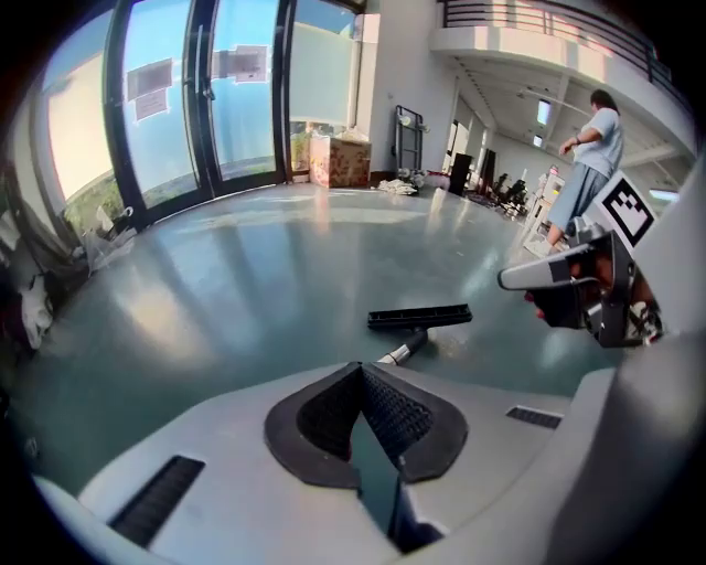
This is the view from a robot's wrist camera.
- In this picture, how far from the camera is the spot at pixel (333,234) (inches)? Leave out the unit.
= 31.3
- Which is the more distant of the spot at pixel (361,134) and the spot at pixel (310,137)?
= spot at pixel (361,134)
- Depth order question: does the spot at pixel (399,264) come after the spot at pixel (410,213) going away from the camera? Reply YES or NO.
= NO
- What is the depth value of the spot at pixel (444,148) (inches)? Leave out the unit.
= 104.7
